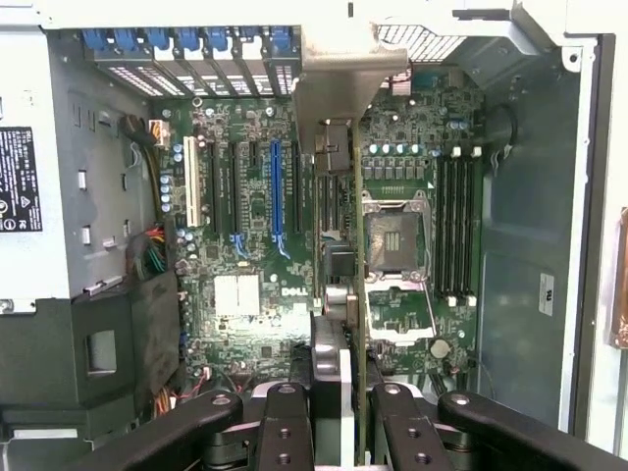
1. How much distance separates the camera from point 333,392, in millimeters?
110
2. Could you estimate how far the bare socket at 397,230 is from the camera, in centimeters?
38.9
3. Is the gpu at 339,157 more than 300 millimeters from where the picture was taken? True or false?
false
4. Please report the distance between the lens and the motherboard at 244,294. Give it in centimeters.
38.9
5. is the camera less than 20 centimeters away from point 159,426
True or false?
true
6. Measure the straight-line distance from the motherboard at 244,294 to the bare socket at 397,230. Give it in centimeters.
16.7
